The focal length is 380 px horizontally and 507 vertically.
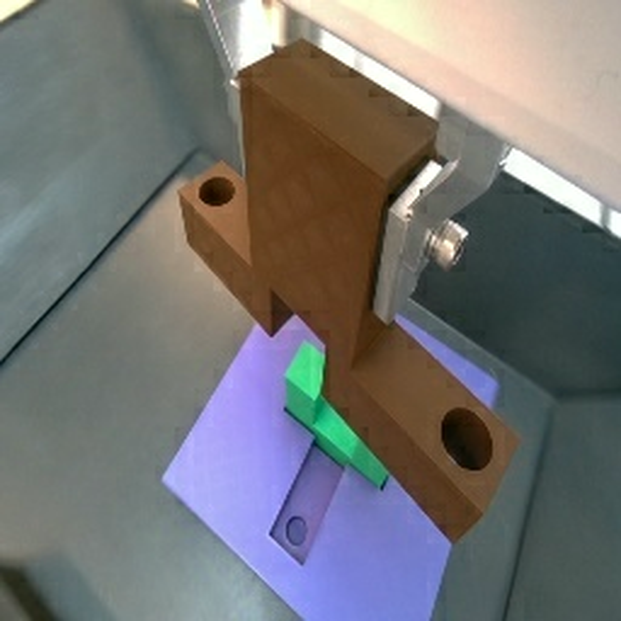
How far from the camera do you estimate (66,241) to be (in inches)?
18.06

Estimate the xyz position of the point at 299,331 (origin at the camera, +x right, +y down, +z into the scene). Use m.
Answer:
(-0.004, 0.016, 0.386)

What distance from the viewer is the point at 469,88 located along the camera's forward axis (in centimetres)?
7.0

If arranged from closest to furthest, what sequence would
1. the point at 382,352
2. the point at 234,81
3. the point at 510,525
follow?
the point at 234,81 < the point at 382,352 < the point at 510,525

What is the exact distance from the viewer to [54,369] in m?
0.419

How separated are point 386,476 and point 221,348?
21.6 cm

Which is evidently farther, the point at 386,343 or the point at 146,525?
the point at 146,525

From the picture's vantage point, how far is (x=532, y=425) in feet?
1.346

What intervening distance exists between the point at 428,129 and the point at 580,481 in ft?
1.211

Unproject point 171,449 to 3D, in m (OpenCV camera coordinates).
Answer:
(-0.137, 0.108, 0.389)

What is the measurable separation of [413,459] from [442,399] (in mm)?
21

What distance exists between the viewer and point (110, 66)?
0.493 m

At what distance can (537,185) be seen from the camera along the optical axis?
0.339m

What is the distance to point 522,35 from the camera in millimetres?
61

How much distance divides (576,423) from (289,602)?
1.043 feet

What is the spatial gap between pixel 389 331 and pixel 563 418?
34.8cm

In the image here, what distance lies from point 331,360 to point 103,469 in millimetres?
327

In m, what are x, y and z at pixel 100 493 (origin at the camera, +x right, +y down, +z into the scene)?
(-0.200, 0.136, 0.370)

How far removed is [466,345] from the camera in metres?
0.450

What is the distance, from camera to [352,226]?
112 millimetres

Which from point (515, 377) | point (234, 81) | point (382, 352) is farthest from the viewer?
point (515, 377)

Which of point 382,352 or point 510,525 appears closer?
point 382,352

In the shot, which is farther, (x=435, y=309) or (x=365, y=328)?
(x=435, y=309)
